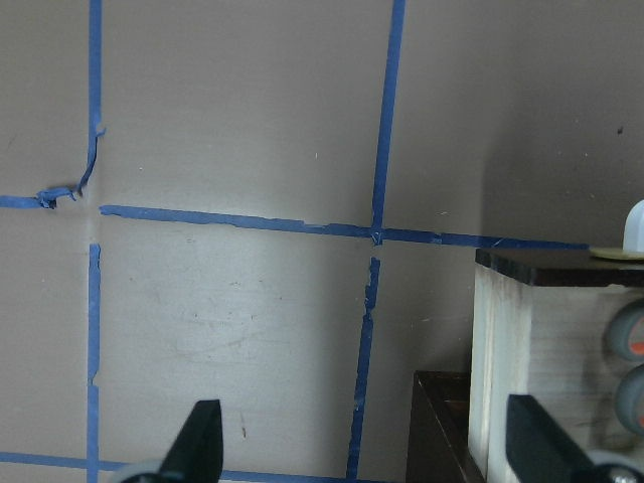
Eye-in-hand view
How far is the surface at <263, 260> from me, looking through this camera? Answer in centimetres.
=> 40.2 centimetres
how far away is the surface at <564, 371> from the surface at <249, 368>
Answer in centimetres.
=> 25.3 centimetres
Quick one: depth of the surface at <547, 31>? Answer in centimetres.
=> 37.4 centimetres
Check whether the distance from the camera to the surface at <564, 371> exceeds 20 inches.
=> no
